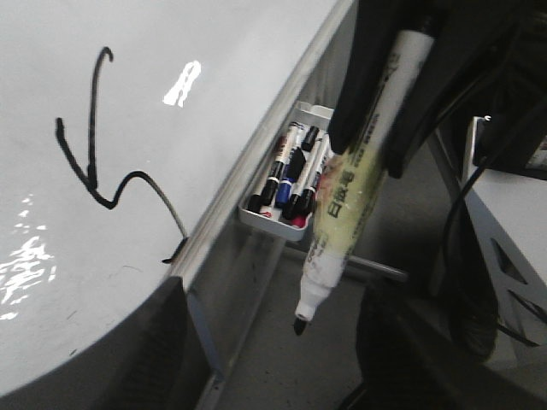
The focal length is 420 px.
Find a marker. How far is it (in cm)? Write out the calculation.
Location: (354, 177)
Edge pixels: (299, 318), (409, 30)
Span in the image = √((409 - 299)² + (318 - 30)²) = 308 px
Real span ≈ 11.8 cm
Distance from the camera = focal length × real span / span in the image = 420 × 11.8 / 308 = 16.1 cm
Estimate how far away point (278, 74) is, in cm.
38.9
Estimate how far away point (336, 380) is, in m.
1.035
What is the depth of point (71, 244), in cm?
23.5
